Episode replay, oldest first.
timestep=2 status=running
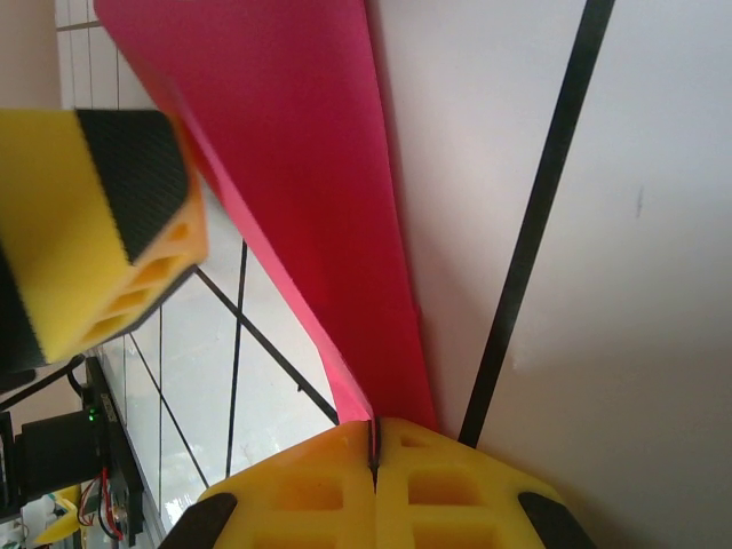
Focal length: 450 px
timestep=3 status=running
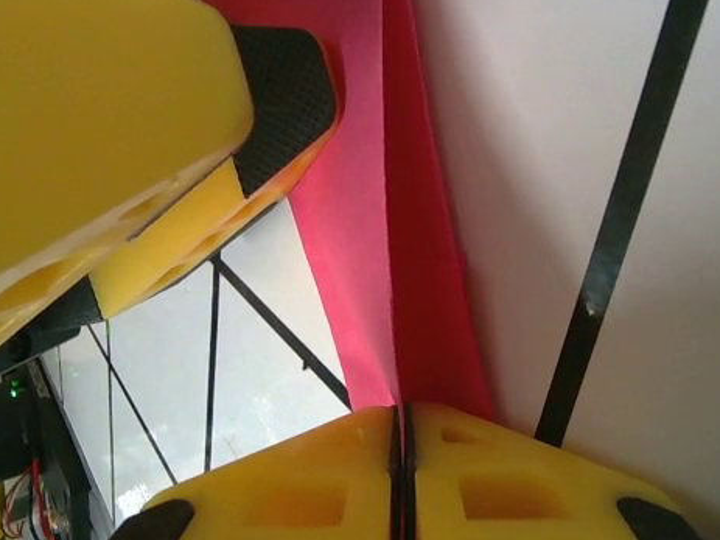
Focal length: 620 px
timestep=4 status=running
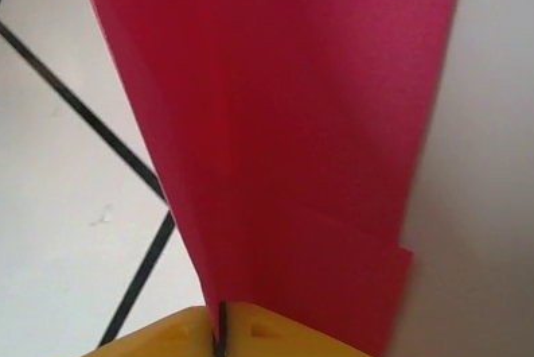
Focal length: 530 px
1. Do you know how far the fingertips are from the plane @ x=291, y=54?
5.3 cm
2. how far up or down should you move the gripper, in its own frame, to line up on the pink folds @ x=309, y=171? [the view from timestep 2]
5.2 cm up
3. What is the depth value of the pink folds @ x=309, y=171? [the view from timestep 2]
8.8 cm
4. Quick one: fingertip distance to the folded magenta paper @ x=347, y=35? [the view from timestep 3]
6.2 cm
